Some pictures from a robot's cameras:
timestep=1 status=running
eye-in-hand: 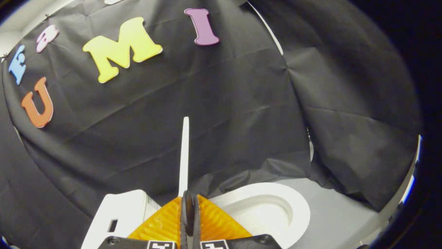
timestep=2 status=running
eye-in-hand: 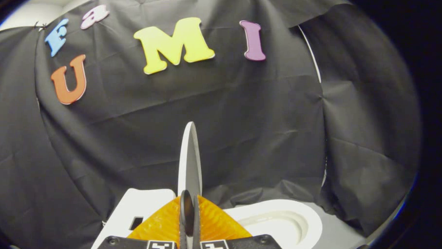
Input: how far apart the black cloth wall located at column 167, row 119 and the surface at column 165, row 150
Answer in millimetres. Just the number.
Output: 229
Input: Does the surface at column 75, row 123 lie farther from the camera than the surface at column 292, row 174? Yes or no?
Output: no
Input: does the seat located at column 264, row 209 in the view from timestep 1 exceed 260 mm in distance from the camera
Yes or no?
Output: yes
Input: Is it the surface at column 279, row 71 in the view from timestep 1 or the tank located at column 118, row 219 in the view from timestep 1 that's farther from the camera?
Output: surface at column 279, row 71 in the view from timestep 1
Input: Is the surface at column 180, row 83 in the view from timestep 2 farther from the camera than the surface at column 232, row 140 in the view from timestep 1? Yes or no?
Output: no
